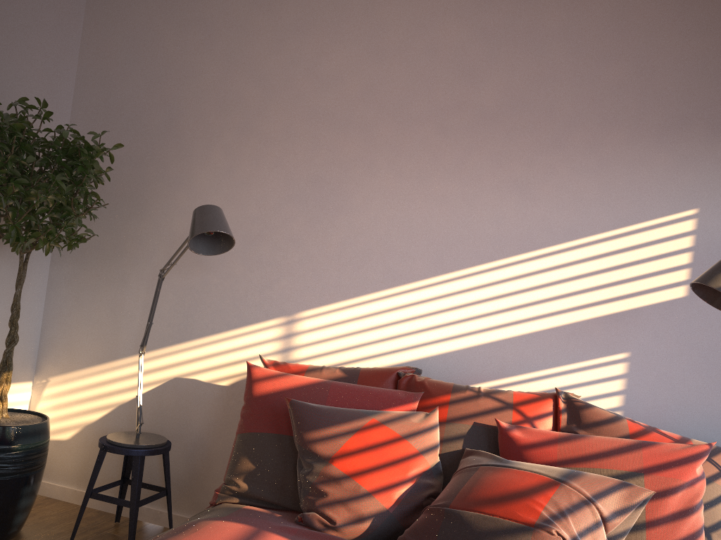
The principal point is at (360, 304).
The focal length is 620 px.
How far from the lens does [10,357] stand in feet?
9.48

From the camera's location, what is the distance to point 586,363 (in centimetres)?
273

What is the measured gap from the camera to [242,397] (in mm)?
3179

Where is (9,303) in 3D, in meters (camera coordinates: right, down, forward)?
(-1.87, 0.00, 3.32)

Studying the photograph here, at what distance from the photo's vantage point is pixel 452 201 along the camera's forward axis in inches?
115

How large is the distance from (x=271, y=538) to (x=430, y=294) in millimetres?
1450

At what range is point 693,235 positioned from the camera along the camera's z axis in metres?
2.64

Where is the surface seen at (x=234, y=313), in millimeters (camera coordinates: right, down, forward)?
(-648, 46, 3214)

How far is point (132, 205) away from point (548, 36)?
2.29 m

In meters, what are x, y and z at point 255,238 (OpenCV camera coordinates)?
(-0.54, -0.34, 3.20)

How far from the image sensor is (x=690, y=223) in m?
2.64

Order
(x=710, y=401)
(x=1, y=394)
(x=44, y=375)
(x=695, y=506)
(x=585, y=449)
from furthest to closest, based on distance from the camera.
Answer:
1. (x=44, y=375)
2. (x=1, y=394)
3. (x=710, y=401)
4. (x=585, y=449)
5. (x=695, y=506)

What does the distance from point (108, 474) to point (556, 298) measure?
2.51 m

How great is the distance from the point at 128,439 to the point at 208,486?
0.50 metres

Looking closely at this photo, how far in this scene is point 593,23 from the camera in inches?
110

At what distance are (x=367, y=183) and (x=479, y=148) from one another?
0.56m

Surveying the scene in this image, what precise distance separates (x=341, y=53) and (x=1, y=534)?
2.77 m

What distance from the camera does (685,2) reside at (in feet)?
8.83

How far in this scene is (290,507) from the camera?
2.22 meters

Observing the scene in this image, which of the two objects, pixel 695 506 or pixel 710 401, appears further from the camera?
pixel 710 401

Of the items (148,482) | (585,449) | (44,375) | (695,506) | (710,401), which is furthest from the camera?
(44,375)

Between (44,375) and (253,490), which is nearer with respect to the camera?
(253,490)

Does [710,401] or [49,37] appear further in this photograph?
[49,37]
